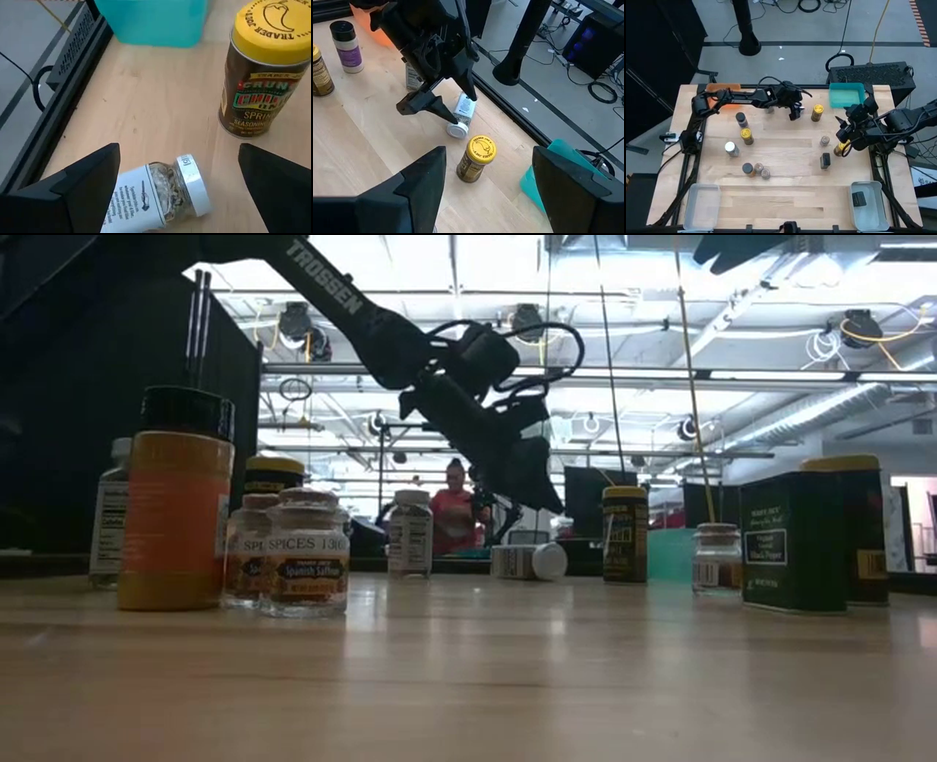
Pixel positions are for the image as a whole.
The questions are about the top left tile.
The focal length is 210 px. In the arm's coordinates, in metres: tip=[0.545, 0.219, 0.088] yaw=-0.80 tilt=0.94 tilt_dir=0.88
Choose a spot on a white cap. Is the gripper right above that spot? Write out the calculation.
White cap: at (194, 186)
Where the gripper would land: (184, 177)
Error right in the image: about 0.006 m
Error up in the image: about -0.006 m
Image right, in the arm's axes = (cos(yaw), sin(yaw)) = (cos(-0.80), sin(-0.80)) = (0.697, -0.717)
Image up, in the arm's axes = (-sin(yaw), cos(yaw)) = (0.717, 0.697)
Move = error right * image right + error up * image up = 0.006 * (0.697, -0.717) + (-0.006) * (0.717, 0.697) = (0.000, -0.008) m
Target = tip + move = (0.545, 0.219) + (0.000, -0.008) = (0.545, 0.211) m
Distance to move = sqrt(0.000^2 + (-0.008)^2) = 0.008 m
Lined up (within 0.02 m)? 0.008 < 0.02, so yes
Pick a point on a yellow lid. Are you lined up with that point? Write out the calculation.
Yellow lid: at (280, 40)
Where the gripper would land: (184, 177)
Error right in the image: about 0.056 m
Error up in the image: about 0.046 m
Image right, in the arm's axes = (cos(yaw), sin(yaw)) = (cos(-0.80), sin(-0.80)) = (0.697, -0.717)
Image up, in the arm's axes = (-sin(yaw), cos(yaw)) = (0.717, 0.697)
Move = error right * image right + error up * image up = 0.056 * (0.697, -0.717) + 0.046 * (0.717, 0.697) = (0.072, -0.008) m
Target = tip + move = (0.545, 0.219) + (0.072, -0.008) = (0.617, 0.211) m
Distance to move = sqrt(0.072^2 + (-0.008)^2) = 0.072 m
Lined up (within 0.02 m)? 0.072 >= 0.02, so no
